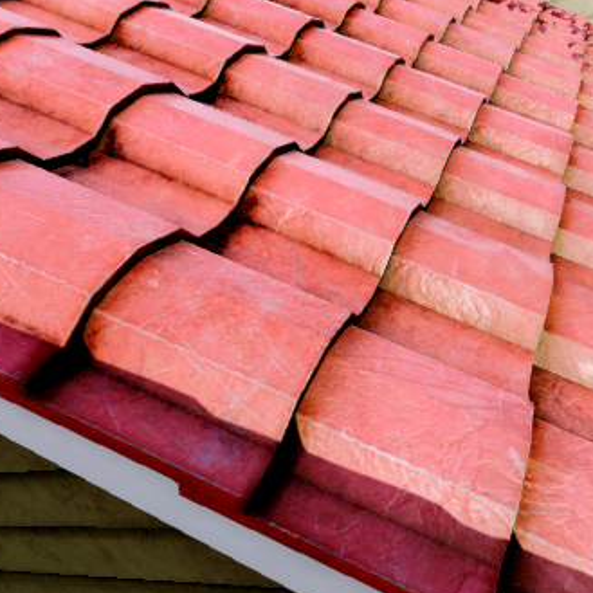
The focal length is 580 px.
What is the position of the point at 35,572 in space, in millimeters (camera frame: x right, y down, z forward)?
(-916, 983, 2476)

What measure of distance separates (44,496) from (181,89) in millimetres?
1362

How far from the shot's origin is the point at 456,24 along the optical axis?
3143 mm

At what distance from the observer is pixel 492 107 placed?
7.72 feet

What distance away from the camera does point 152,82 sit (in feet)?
5.59

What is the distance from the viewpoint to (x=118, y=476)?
1134mm

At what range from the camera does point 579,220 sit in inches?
70.6

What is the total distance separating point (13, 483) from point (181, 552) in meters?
0.62

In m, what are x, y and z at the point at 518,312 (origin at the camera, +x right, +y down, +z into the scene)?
(0.55, 0.04, 1.37)

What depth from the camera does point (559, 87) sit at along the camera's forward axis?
2.93 metres

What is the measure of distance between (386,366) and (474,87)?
78.2 inches

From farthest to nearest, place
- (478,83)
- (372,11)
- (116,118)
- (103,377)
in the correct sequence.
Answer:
(372,11) > (478,83) > (116,118) > (103,377)

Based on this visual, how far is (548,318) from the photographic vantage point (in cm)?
140

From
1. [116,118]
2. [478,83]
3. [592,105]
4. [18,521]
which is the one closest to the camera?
[116,118]

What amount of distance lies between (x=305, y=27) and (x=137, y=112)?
1.12 meters

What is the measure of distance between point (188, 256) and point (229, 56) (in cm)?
104

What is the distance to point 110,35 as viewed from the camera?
2070mm

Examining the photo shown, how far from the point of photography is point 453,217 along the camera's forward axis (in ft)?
5.83

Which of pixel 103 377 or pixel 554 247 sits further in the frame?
pixel 554 247

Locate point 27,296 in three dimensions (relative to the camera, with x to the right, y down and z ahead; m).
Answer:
(-0.46, -0.01, 1.15)

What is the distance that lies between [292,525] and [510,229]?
1.18m

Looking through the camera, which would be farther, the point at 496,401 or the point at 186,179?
the point at 186,179

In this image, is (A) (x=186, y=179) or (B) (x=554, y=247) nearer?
(A) (x=186, y=179)
